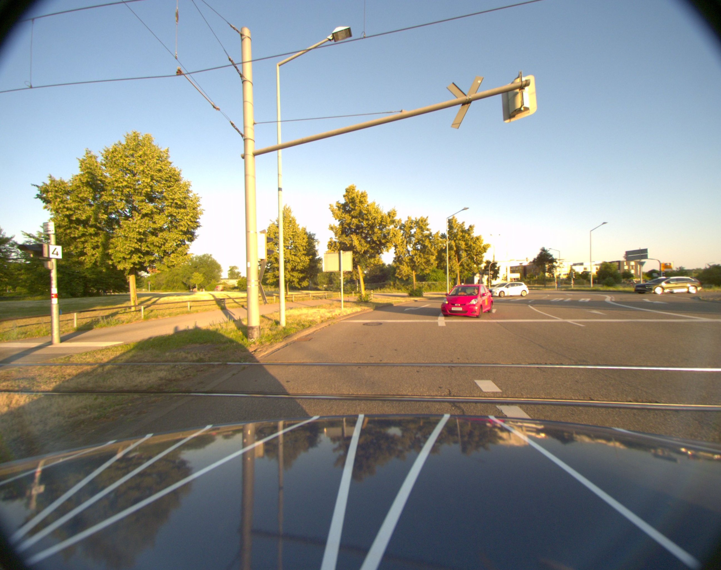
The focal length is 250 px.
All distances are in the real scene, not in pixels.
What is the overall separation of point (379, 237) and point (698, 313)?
51.7 feet

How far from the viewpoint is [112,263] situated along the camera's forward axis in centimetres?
1223

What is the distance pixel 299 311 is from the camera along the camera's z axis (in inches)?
616

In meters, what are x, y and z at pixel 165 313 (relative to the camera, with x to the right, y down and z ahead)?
(-11.24, 1.46, 14.52)

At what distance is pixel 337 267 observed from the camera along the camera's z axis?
14652mm

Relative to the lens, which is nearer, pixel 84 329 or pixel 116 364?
pixel 116 364

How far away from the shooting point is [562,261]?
217 ft

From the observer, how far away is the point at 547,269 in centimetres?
6891

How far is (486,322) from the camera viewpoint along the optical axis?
10.1 metres

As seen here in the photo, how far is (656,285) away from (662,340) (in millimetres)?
27705

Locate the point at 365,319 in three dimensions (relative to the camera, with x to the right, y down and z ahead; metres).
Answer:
(0.16, 1.53, 12.07)

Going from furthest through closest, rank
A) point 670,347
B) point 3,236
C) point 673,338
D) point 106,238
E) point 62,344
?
point 3,236 > point 106,238 > point 62,344 > point 673,338 > point 670,347

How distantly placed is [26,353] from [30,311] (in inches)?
548

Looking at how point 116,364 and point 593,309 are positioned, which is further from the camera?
point 593,309

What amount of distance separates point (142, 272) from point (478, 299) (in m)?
18.9

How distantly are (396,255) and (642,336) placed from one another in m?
20.7

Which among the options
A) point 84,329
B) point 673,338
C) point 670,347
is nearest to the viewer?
point 670,347

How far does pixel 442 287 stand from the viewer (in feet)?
158

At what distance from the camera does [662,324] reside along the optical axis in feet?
28.2

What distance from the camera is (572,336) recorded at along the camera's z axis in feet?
23.8

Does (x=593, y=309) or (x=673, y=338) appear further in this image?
(x=593, y=309)

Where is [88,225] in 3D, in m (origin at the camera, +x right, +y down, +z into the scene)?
(-12.84, -2.94, 11.87)

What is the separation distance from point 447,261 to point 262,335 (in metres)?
26.7
